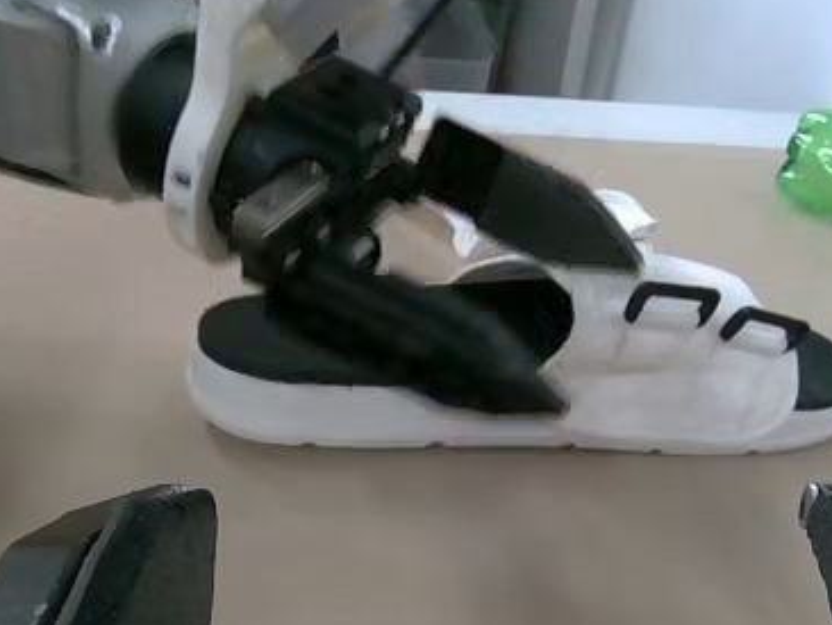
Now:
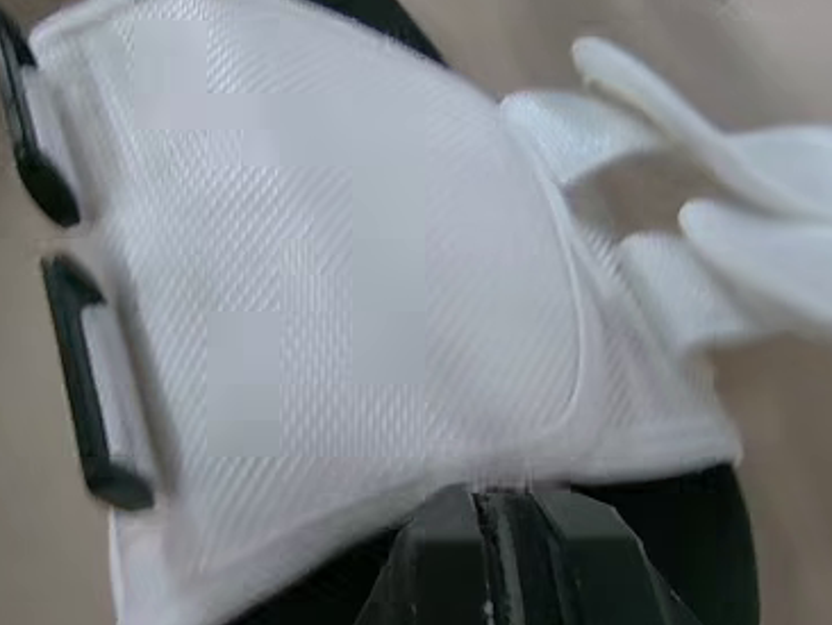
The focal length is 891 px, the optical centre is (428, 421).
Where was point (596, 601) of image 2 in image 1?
on the gripper
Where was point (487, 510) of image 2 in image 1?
on the gripper
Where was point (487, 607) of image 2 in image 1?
on the gripper
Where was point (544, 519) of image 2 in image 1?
on the gripper
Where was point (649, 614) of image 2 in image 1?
on the gripper
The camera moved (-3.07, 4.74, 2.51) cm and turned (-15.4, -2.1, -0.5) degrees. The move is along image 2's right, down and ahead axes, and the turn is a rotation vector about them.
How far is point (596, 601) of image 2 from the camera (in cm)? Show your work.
Match in image 1: it moves with the camera, so can't triangulate
Depth by eye: about 6.8 cm
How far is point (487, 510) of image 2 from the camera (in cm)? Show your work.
Match in image 1: it moves with the camera, so can't triangulate
Depth by eye: about 8.1 cm
